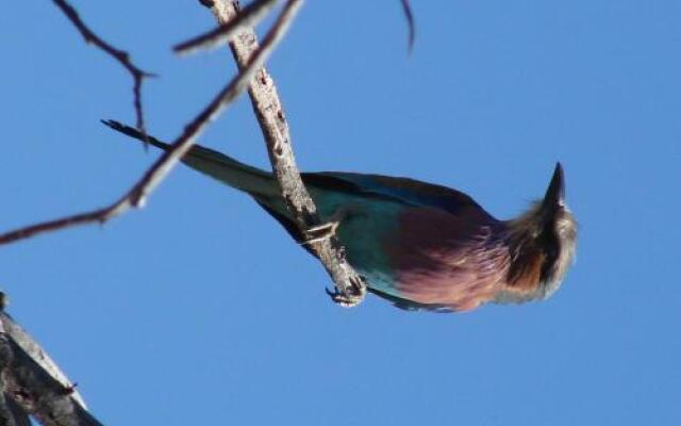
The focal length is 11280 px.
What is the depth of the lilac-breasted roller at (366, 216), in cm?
682.3
